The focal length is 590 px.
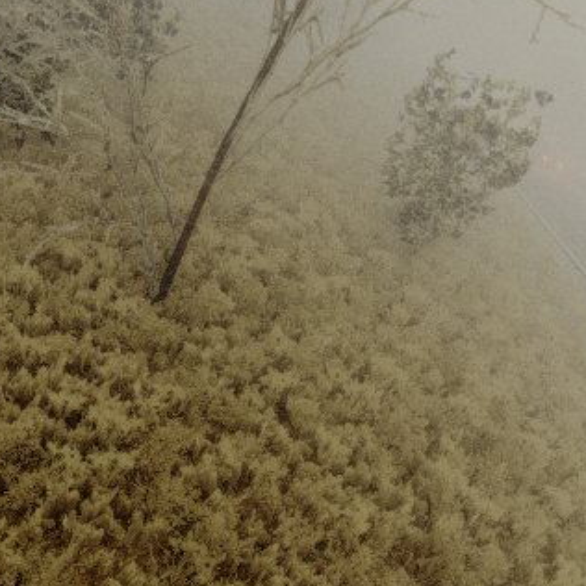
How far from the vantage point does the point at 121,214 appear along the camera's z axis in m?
10.4

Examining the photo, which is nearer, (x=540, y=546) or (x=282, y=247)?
(x=540, y=546)

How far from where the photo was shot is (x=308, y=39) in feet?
25.0

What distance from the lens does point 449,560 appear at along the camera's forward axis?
6.77 meters

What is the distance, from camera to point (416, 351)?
10.5 metres

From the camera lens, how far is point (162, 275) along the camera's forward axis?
9.27 m

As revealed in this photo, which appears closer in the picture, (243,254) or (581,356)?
(243,254)

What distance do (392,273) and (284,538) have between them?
8.15 m

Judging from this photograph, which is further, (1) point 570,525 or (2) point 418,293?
(2) point 418,293

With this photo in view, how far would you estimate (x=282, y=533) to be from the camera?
6.54m

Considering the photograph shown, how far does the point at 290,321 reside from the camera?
9718 mm

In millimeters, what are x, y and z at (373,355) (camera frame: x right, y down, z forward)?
(1437, 1072, 10299)

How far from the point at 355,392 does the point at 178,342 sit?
269cm

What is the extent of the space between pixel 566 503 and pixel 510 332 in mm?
4807

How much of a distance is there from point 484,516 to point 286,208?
8.49 meters

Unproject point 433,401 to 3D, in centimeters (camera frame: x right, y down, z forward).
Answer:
(239, 182, 994)

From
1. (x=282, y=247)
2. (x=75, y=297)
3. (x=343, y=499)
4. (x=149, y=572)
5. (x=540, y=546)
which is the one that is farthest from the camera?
(x=282, y=247)

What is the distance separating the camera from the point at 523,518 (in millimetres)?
8491

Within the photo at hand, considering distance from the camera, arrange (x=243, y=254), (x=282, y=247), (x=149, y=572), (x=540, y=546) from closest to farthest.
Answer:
(x=149, y=572)
(x=540, y=546)
(x=243, y=254)
(x=282, y=247)

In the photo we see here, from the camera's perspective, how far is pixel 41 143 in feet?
35.9

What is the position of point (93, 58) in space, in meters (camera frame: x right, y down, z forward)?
(-2.90, -3.47, 8.87)

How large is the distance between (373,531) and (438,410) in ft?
10.2
